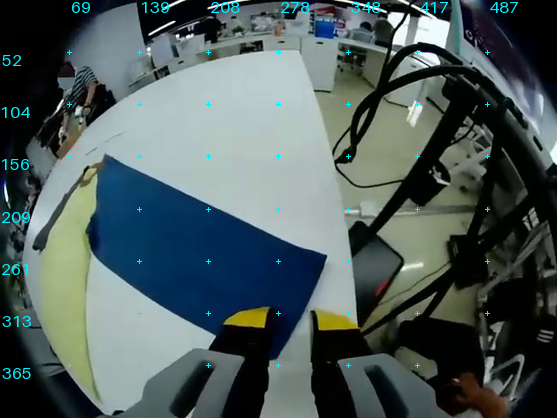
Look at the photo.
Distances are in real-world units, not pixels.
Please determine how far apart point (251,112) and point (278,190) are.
Approx. 166 mm
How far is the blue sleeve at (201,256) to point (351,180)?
Approx. 1180 mm
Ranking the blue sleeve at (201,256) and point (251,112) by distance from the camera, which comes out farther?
Point (251,112)
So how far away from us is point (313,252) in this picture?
Approx. 140 mm
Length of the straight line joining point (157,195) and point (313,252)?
Approx. 177 mm
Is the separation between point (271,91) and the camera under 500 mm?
Yes
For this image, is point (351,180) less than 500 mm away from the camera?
No
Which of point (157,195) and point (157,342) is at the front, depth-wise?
Point (157,342)
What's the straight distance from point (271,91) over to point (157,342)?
Approx. 410 mm
